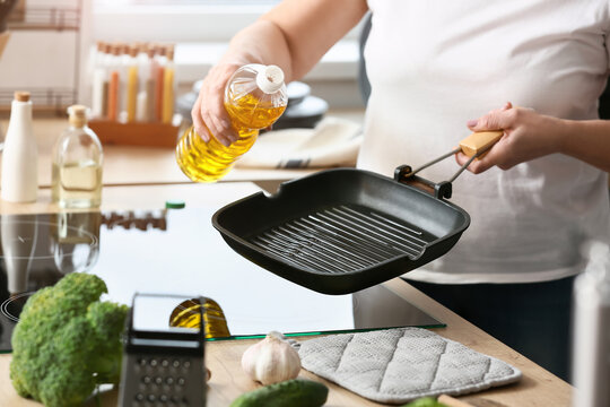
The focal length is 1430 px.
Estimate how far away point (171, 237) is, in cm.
182.5
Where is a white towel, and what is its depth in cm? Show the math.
Location: (306, 147)
Edges: (237, 161), (362, 138)
Size in the image = √((362 − 237)² + (161 − 138)²) = 127 px
Actual size ≈ 20.5 cm
Distance = focal length × actual size / size in the image = 1430 × 20.5 / 127 = 230.8 cm
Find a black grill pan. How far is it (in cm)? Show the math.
Location: (343, 227)
Edges: (221, 234), (468, 221)
Size in the image = √((468 − 221)² + (234 − 221)²) = 247 px
Actual size ≈ 28.8 cm
Distance = focal length × actual size / size in the image = 1430 × 28.8 / 247 = 166.7 cm
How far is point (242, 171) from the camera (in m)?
2.238
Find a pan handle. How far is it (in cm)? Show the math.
Location: (465, 147)
Edges: (411, 185), (503, 132)
Size in the image = √((503 − 411)² + (185 − 132)²) = 106 px
Actual size ≈ 12.1 cm
Distance = focal length × actual size / size in the image = 1430 × 12.1 / 106 = 163.2 cm
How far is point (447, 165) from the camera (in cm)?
180.7
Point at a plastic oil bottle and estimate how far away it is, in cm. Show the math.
Location: (245, 118)
Edges: (189, 176), (280, 69)
Size in the image = √((280 − 189)² + (176 − 69)²) = 140 px
Actual size ≈ 17.1 cm
Distance = focal length × actual size / size in the image = 1430 × 17.1 / 140 = 174.7 cm
